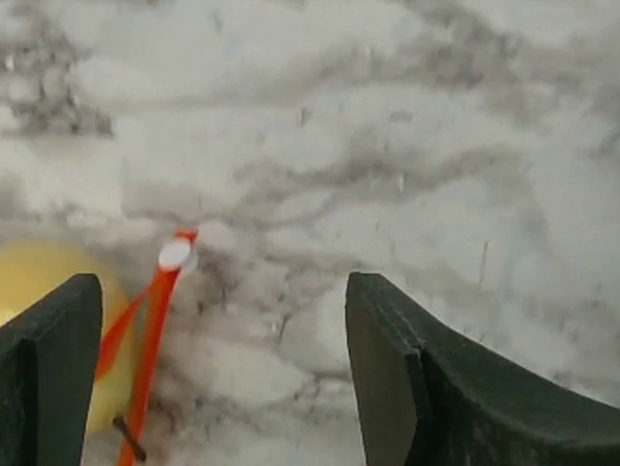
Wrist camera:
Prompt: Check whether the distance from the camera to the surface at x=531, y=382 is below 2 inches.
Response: No.

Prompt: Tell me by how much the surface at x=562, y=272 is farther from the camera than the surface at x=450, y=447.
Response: Roughly 8 inches farther from the camera.

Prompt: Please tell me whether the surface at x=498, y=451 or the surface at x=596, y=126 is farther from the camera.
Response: Farther: the surface at x=596, y=126

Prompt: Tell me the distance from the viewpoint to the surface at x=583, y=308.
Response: I'd estimate 11 inches.

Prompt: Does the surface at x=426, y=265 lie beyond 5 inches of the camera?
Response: Yes.

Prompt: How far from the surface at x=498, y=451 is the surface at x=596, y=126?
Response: It comes to 11 inches.

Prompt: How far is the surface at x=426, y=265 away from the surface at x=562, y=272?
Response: Around 2 inches.

